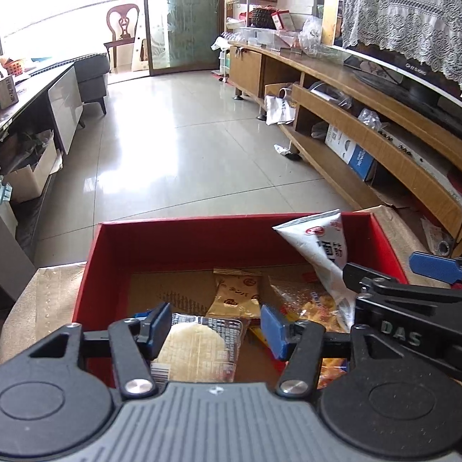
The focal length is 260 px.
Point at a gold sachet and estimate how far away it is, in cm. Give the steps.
Location: (237, 296)
Endpoints: (216, 294), (258, 297)
Size in the image = √((258 − 216)² + (297 − 294)²) = 42 px
Actual size ≈ 3.9 cm
Depth = focal length × actual size ÷ size in the image = 260 × 3.9 ÷ 42 = 24.1 cm
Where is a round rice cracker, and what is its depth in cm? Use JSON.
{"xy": [194, 349], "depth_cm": 17.1}
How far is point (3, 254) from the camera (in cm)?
34.0
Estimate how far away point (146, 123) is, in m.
1.203
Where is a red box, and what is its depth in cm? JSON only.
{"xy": [178, 245], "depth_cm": 25.0}
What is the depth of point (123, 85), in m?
1.828
